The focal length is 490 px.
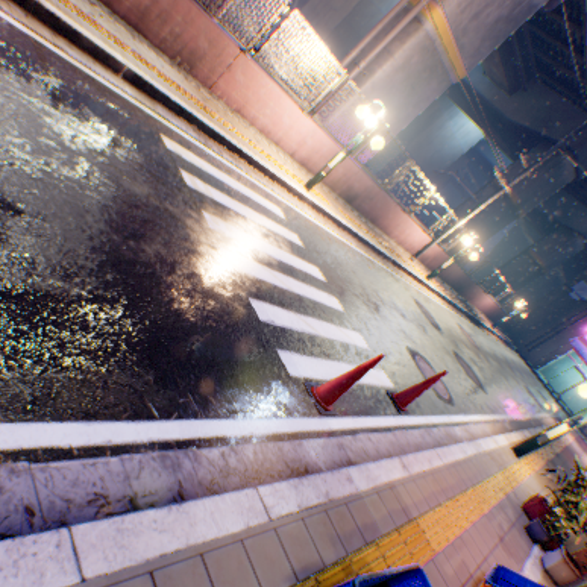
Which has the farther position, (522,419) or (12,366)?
(522,419)

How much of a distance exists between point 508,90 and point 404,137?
8.66 metres

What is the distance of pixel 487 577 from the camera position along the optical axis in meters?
4.56

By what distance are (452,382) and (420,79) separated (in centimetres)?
952

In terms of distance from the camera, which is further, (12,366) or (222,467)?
(222,467)

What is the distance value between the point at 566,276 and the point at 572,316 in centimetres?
2455

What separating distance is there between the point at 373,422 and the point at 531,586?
2.20m

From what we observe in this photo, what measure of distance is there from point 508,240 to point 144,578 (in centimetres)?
7463

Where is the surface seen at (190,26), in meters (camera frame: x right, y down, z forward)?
(-1.94, -4.84, 9.09)

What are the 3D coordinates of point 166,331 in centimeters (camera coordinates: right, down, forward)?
(-103, 31, 378)

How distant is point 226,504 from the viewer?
2.72 metres

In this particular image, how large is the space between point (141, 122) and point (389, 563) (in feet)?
19.6

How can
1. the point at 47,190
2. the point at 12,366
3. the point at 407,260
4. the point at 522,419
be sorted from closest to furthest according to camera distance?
the point at 12,366 < the point at 47,190 < the point at 522,419 < the point at 407,260

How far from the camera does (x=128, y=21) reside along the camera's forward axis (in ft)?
27.8

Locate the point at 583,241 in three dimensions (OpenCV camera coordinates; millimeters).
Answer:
(20311, -3459, 37467)

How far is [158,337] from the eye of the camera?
3641 mm

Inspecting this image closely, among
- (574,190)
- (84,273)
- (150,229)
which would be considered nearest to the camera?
(84,273)

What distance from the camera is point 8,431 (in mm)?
2160

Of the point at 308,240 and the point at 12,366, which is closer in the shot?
the point at 12,366

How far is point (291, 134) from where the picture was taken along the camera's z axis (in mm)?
12496

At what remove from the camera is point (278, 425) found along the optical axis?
4.19 metres

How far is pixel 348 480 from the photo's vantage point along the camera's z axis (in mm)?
4076

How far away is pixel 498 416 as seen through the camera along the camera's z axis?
1362 cm
